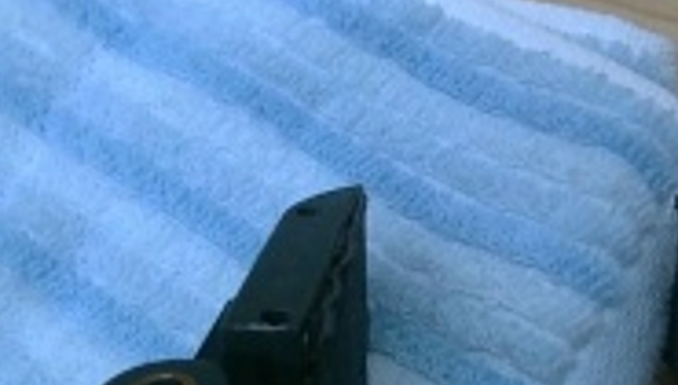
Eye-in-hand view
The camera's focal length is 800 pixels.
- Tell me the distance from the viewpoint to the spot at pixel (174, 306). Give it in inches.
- 4.3 inches
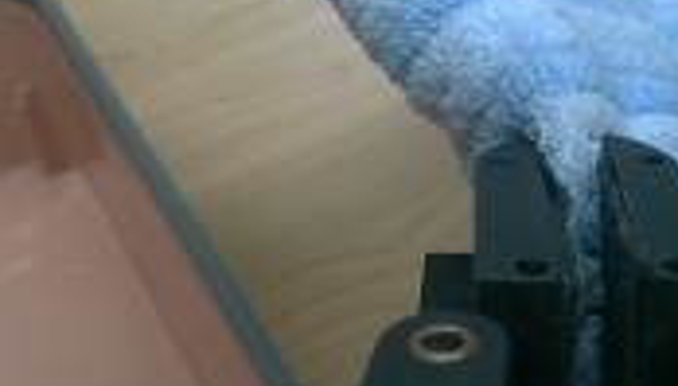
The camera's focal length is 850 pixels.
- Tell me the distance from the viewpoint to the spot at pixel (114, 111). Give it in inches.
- 9.3 inches
